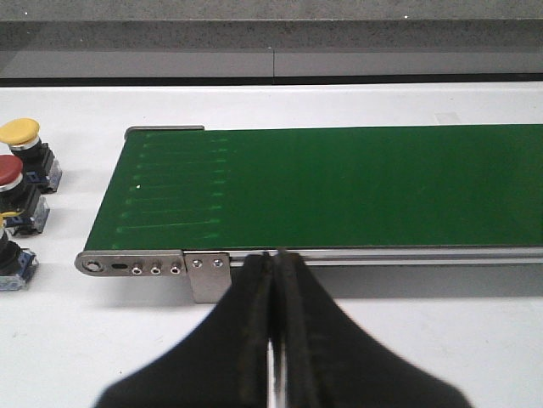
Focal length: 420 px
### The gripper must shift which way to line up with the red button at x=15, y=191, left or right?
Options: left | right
left

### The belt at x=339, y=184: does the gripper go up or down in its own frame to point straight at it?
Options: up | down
down

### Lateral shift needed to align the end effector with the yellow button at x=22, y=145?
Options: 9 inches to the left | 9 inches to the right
9 inches to the left

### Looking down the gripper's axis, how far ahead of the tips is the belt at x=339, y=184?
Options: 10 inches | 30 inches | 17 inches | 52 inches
10 inches

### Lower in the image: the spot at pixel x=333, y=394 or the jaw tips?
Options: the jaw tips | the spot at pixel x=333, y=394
the spot at pixel x=333, y=394

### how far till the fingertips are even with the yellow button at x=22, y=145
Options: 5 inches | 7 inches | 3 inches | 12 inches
12 inches

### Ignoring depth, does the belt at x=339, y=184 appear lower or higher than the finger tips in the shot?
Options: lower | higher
higher

